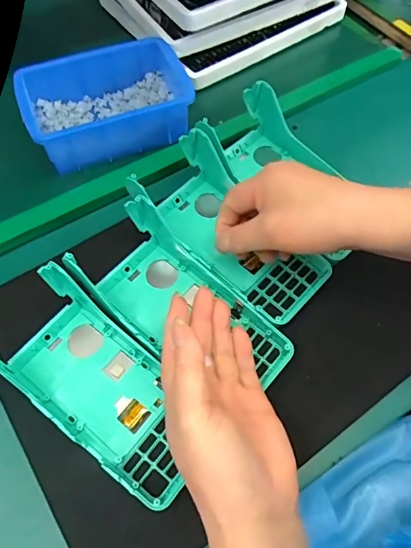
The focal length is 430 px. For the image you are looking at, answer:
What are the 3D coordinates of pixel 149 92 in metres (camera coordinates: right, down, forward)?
(-0.056, -0.184, 0.438)

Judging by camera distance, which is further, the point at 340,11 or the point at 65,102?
the point at 340,11

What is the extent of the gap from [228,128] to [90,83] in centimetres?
14.6

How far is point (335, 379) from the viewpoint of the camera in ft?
1.083

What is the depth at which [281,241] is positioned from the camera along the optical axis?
0.959ft

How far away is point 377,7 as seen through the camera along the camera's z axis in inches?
21.12

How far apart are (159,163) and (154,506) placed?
29.2 cm

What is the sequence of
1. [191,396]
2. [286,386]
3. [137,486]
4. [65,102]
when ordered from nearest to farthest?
[191,396], [137,486], [286,386], [65,102]

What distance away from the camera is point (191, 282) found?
358 millimetres

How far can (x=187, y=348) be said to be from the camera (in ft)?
0.819

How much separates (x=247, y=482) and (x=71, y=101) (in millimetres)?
388

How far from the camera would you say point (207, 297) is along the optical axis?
1.015 feet

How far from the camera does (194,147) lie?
38.2 centimetres

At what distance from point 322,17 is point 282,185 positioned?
12.75 inches

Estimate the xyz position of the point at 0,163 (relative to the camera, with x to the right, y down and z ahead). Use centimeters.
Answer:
(-20.4, -11.0, 42.9)

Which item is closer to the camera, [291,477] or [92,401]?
[291,477]

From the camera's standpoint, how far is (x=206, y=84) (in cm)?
45.5

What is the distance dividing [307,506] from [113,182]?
318mm

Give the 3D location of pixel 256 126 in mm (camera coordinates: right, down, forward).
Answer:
(50, -146, 427)

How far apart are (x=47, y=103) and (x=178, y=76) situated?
13.2cm

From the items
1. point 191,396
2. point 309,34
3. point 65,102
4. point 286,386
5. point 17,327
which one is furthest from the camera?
point 309,34

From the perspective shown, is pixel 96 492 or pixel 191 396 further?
pixel 96 492

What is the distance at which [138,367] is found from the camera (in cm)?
32.4
